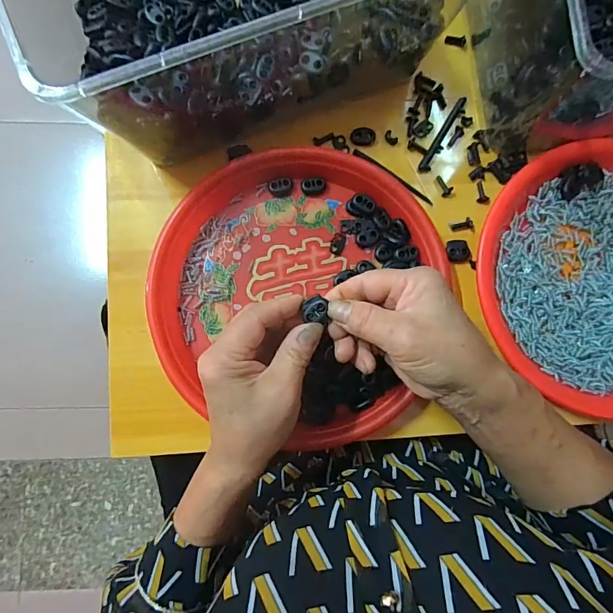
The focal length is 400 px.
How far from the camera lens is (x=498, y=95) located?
0.355 m

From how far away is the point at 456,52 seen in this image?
0.368 metres

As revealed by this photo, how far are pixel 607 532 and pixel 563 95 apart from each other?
1.109 ft

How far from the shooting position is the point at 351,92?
1.180ft

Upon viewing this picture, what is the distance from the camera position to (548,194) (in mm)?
352

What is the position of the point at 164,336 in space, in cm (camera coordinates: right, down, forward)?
(-11.2, 2.4, 31.6)

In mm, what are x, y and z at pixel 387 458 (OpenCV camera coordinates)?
(71, 134, 354)

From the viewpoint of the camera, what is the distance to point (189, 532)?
0.263 m

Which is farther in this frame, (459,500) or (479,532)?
(459,500)

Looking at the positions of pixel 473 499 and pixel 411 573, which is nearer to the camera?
pixel 411 573

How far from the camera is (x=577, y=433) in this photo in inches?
10.76

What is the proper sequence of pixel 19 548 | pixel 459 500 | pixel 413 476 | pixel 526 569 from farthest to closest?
pixel 19 548 > pixel 413 476 > pixel 459 500 > pixel 526 569

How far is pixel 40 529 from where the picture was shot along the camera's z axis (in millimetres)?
812

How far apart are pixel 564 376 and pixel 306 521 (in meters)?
0.247

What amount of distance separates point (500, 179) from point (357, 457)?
0.913 feet

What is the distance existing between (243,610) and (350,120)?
36.2 centimetres

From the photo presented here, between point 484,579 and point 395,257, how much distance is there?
22.5 cm

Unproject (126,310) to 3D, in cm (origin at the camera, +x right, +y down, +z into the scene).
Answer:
(-15.5, 0.3, 34.7)

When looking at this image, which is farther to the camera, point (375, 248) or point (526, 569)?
point (375, 248)

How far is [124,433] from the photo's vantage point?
0.339 m

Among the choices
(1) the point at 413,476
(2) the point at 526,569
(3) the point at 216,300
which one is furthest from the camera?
(3) the point at 216,300

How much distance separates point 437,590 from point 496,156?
334 mm

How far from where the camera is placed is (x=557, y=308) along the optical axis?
0.344 metres
